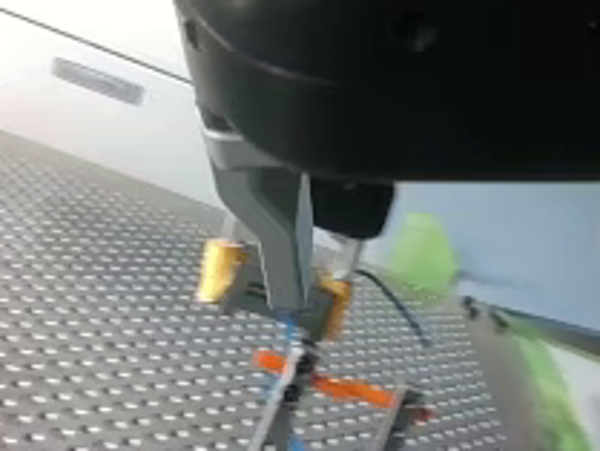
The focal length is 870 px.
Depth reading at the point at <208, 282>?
0.385 m
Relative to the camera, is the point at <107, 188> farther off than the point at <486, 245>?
no
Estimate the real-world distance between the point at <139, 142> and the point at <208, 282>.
0.865 m
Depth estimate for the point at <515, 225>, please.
1.063 m
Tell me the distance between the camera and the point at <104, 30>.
1.231 m
